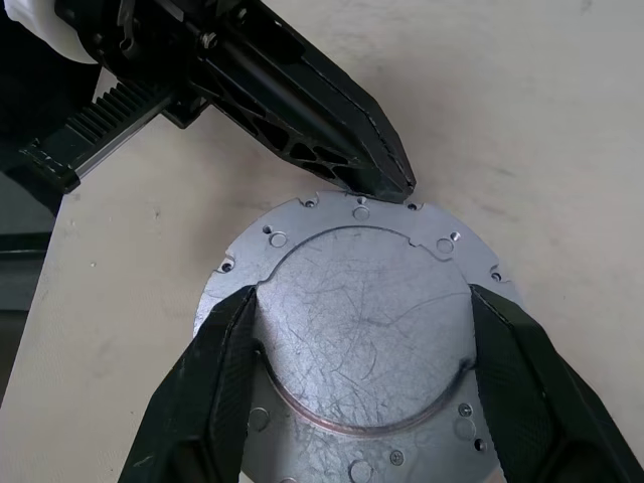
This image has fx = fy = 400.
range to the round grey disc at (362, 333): 0.10 meters
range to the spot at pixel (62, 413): 0.12 meters
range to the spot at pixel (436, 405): 0.09 meters
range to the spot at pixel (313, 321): 0.10 meters
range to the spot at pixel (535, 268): 0.14 meters
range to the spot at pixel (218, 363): 0.07 meters
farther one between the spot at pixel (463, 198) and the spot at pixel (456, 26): the spot at pixel (456, 26)
